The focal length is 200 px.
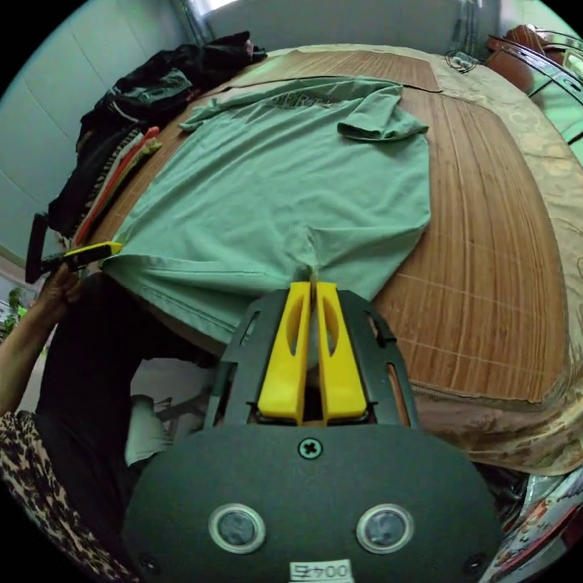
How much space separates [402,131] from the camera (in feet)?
0.78

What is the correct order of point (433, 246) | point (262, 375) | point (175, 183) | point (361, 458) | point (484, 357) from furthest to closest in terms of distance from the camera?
point (175, 183), point (433, 246), point (484, 357), point (262, 375), point (361, 458)

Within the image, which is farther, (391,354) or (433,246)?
(433,246)

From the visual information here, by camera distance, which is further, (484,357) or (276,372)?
(484,357)

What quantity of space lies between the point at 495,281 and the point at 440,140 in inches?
11.19

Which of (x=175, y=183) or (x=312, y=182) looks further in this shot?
(x=175, y=183)

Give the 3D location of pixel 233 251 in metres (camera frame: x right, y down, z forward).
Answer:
(-0.073, -0.050, 0.248)

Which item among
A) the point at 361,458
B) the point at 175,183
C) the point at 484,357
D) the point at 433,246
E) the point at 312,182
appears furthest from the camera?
the point at 175,183

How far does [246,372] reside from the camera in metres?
0.07

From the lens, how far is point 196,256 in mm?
260

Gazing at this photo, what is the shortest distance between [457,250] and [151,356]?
72.8cm

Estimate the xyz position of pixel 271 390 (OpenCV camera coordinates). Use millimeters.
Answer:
(-7, 34, 65)

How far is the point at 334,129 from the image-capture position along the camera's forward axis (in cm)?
29.8

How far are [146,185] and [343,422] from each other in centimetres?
58.3

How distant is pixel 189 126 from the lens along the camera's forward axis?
432 millimetres

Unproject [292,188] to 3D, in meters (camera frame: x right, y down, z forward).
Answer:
(-0.001, -0.142, 0.263)

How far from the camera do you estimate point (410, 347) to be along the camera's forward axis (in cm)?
16.5

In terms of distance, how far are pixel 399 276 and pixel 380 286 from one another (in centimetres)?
2.5

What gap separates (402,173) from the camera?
0.23m

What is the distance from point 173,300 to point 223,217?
13.2 cm

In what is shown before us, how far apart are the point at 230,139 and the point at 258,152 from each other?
114 mm

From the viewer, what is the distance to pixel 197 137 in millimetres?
396

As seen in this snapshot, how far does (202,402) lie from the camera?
633 millimetres
